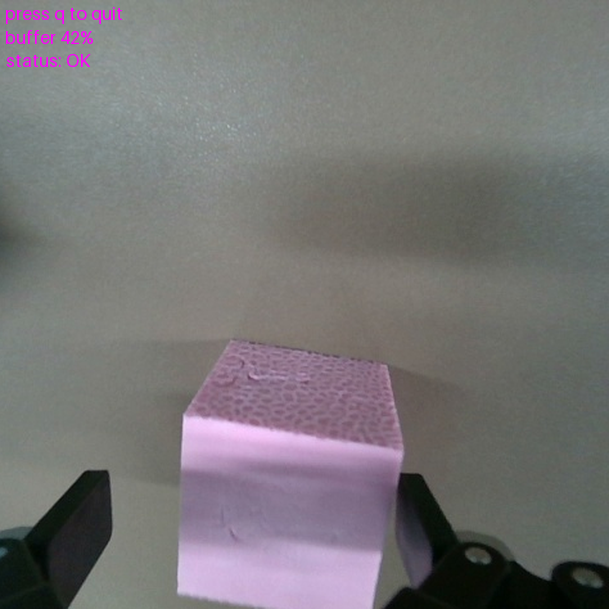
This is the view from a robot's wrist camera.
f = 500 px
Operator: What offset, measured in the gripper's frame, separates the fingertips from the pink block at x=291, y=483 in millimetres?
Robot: 12 to the right / 18 up / 26 back
